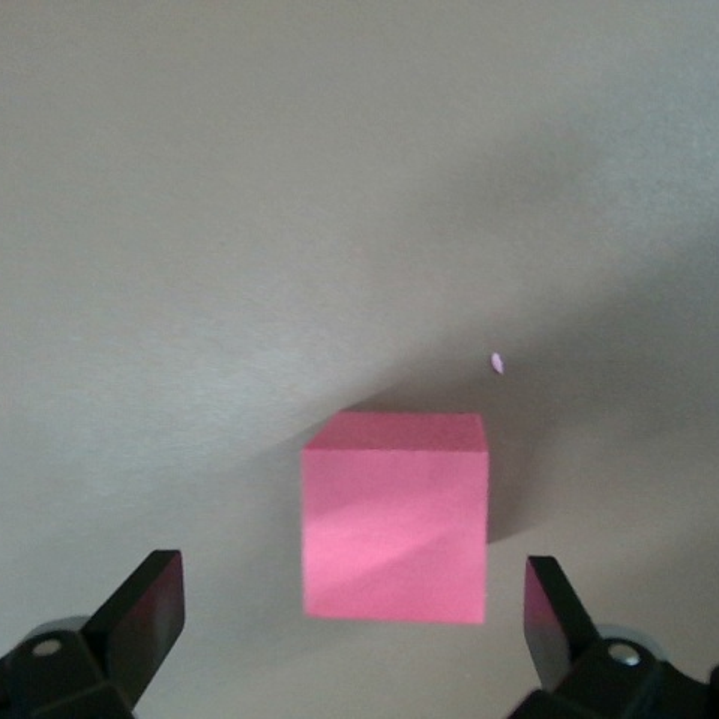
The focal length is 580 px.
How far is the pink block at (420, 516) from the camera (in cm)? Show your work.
Real span ≈ 6.0 cm
Endpoints: (303, 515), (486, 518)
Span in the image = √((486 - 303)² + (518 - 515)²) = 183 px
Distance from the camera = focal length · real span / span in the image = 580 · 6.0 / 183 = 19.0 cm
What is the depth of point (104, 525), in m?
0.26
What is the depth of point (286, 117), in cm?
23.4
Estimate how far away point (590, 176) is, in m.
0.23
